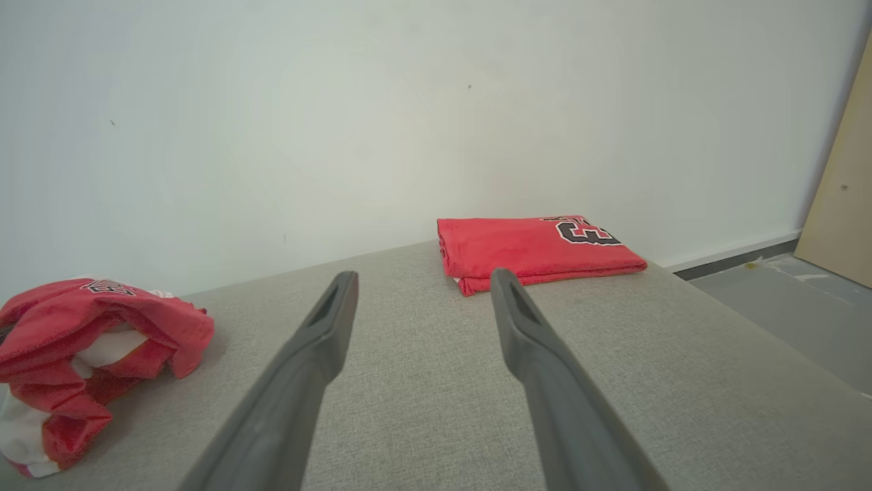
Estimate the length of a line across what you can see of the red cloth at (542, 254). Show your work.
Actual size ~ 21.3 cm
Edges: (443, 257), (632, 252)
Size in pixels = sqrt((632 - 443)**2 + (257 - 252)**2) = 189 px
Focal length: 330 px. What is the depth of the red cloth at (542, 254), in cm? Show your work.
Depth = focal length * actual size / size in pixels = 330 * 21.3 / 189 = 37.2 cm
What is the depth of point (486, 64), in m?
0.552
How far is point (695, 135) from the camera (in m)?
0.684
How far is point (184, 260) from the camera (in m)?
0.589
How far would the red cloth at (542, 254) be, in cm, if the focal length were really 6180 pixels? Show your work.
Depth = focal length * actual size / size in pixels = 6180 * 21.3 / 189 = 696.5 cm
